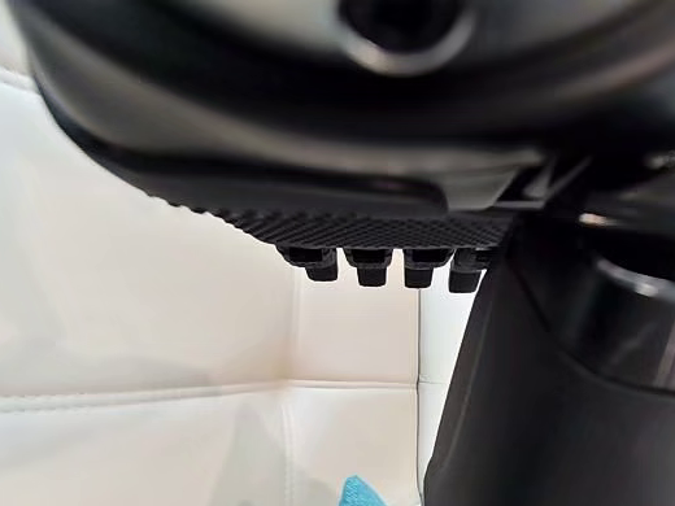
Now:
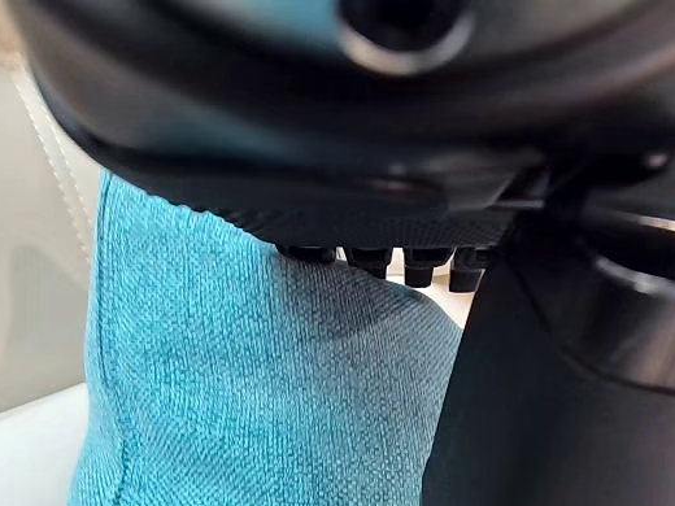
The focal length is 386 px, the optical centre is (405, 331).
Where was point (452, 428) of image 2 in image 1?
on the gripper
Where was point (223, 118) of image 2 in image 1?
on the gripper
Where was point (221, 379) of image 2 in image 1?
out of view
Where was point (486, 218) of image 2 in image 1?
on the gripper
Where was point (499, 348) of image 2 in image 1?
on the gripper
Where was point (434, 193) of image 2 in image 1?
on the gripper
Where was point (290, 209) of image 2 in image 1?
on the gripper
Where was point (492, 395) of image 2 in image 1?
on the gripper
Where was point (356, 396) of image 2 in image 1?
out of view
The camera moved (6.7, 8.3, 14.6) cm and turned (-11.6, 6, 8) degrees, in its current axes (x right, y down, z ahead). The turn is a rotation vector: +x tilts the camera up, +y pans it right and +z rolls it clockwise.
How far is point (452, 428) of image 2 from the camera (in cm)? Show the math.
Same point in image 1: it moves with the camera, so can't triangulate
Depth ≈ 7.3 cm
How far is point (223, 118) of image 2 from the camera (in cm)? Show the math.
Same point in image 1: it moves with the camera, so can't triangulate
Depth ≈ 5.0 cm
